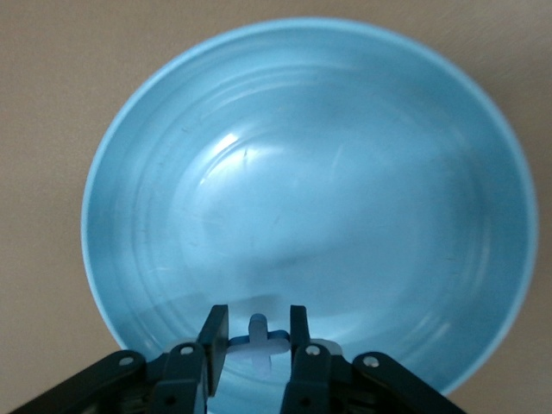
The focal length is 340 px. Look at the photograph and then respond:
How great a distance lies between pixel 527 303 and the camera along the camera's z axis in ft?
0.583

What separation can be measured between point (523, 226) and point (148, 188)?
16.8cm

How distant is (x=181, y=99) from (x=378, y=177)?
9.6cm

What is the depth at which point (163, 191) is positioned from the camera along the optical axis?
163 millimetres

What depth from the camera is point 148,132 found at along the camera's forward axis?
147 millimetres

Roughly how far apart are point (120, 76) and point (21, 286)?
0.133 meters

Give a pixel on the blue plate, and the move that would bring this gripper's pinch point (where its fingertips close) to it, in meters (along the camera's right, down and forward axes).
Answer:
(310, 172), offset (0.026, -0.080, -0.005)

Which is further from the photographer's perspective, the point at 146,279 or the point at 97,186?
the point at 146,279

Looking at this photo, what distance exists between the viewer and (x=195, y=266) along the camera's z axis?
17.5 cm

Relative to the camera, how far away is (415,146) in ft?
0.498

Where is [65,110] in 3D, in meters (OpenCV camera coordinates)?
(-0.103, -0.048, 0.160)

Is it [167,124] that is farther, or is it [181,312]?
[181,312]

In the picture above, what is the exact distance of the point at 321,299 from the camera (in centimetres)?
17.7

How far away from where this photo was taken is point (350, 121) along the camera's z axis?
0.151m

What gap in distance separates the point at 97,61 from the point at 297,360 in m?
0.155

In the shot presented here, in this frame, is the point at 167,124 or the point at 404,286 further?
the point at 404,286

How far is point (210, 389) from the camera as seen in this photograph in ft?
0.410

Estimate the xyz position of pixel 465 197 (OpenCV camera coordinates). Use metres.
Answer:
(0.087, -0.006, 0.154)
